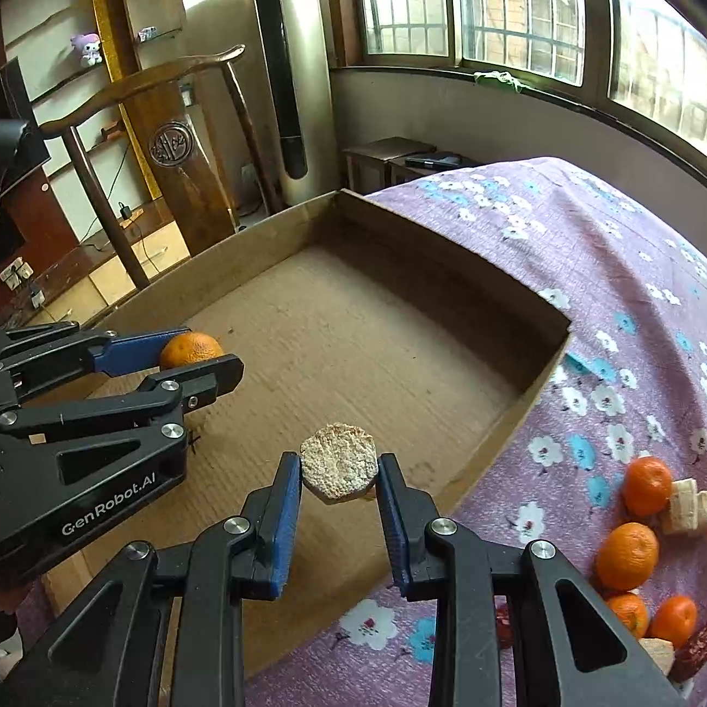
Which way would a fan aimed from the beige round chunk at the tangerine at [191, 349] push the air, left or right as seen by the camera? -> left
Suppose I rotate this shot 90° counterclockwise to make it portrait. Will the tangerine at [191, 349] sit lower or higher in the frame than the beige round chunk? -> lower
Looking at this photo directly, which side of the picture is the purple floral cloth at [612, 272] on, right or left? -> right
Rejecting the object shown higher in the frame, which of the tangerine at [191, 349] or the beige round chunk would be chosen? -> the beige round chunk
